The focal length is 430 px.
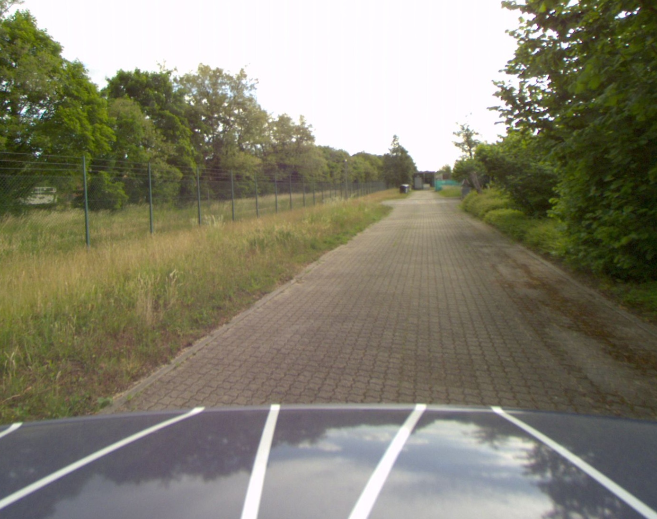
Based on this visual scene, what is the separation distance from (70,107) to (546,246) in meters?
21.5

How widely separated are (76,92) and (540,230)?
22021 mm

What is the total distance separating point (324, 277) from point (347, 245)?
14.3ft

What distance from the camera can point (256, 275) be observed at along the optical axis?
7801mm

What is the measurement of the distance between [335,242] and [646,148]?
813 cm

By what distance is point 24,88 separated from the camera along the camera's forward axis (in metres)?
18.1

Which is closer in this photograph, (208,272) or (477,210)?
(208,272)

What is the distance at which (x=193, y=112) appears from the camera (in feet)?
127

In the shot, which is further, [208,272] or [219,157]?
[219,157]

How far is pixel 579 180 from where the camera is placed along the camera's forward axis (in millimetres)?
6425

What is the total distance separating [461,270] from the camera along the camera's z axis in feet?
28.8

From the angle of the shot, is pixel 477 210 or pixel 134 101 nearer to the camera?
pixel 477 210

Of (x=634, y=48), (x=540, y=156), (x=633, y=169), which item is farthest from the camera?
(x=540, y=156)

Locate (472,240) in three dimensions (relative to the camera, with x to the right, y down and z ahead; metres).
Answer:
(4.02, -0.61, 13.11)

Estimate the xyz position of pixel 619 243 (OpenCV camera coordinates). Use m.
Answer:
(3.38, -0.24, 5.61)

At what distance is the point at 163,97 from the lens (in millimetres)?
32783

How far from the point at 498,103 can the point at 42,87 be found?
2031 cm

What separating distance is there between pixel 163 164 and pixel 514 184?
24.0 meters

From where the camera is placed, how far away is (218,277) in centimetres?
712

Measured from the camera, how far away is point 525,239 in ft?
37.6

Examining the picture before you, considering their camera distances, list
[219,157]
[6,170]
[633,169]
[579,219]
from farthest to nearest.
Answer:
[219,157]
[6,170]
[579,219]
[633,169]

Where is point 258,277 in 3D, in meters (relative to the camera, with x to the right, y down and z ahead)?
(-1.30, 0.32, 7.77)

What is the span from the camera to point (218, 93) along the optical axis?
127ft
